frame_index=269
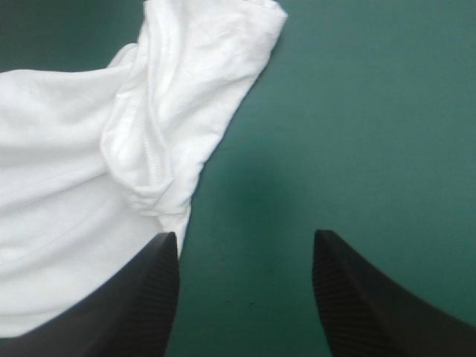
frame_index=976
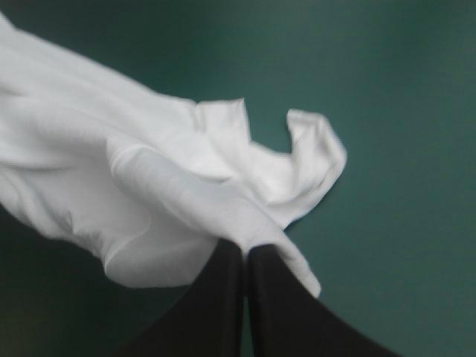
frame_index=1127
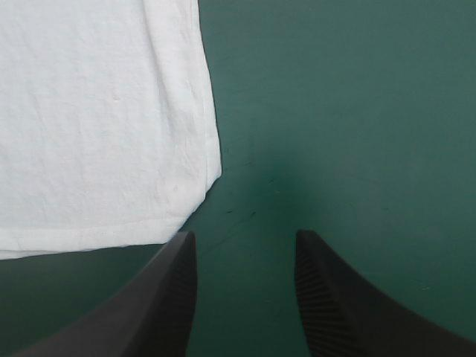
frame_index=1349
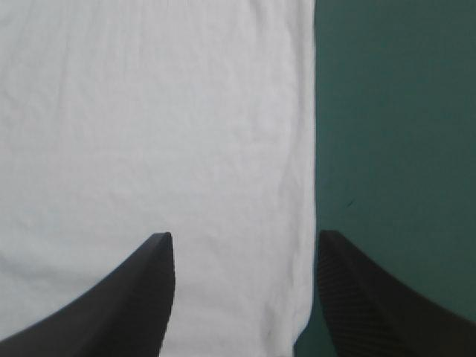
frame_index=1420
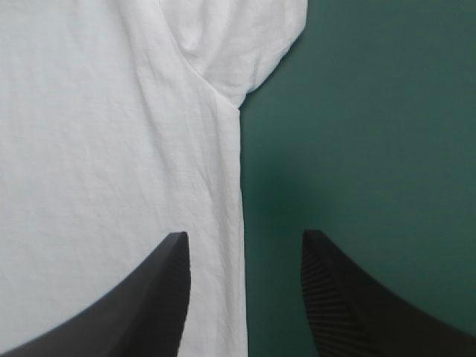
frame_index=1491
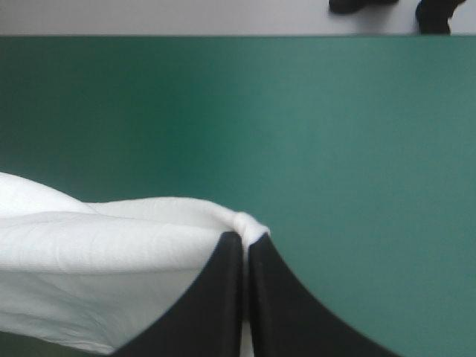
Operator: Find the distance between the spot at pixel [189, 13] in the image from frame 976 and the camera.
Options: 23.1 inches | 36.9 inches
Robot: 23.1 inches
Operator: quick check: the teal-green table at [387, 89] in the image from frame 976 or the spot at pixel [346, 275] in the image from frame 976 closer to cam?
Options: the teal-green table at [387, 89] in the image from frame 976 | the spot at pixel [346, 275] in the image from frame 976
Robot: the spot at pixel [346, 275] in the image from frame 976
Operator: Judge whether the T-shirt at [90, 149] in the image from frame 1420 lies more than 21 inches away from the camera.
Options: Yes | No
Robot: No
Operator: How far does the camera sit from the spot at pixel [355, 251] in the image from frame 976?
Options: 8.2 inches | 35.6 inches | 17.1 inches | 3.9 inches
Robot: 17.1 inches
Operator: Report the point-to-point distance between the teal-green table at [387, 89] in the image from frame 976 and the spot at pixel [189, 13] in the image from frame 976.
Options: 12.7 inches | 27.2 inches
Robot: 12.7 inches
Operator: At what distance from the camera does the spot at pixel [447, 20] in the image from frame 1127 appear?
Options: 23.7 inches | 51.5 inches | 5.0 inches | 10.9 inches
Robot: 10.9 inches
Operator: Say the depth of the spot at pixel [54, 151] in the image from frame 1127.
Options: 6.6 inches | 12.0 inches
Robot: 12.0 inches
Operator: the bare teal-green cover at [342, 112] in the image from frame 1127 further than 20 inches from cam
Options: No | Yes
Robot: No
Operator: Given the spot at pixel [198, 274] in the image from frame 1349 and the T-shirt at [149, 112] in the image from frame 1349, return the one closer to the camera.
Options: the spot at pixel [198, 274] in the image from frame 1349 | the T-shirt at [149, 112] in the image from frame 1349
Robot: the spot at pixel [198, 274] in the image from frame 1349
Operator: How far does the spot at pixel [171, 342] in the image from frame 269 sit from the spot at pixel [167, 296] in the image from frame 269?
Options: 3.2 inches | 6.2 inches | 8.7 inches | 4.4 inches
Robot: 8.7 inches
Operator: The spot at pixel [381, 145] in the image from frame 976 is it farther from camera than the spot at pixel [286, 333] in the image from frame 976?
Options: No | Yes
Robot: Yes
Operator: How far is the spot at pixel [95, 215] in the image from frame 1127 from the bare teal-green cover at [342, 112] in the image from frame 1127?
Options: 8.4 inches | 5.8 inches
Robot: 8.4 inches
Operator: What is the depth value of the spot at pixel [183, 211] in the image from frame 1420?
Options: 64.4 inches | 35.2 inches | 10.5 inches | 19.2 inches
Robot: 10.5 inches
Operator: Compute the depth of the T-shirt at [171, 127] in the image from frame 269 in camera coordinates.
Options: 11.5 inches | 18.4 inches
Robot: 11.5 inches
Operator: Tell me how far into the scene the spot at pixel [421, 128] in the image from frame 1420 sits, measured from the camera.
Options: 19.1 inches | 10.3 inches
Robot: 10.3 inches
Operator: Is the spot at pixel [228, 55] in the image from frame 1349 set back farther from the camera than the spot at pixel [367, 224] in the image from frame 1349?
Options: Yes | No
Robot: Yes
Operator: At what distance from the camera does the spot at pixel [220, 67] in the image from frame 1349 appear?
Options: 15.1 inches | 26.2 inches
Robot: 15.1 inches
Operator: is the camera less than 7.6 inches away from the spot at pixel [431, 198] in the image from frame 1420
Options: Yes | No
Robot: No
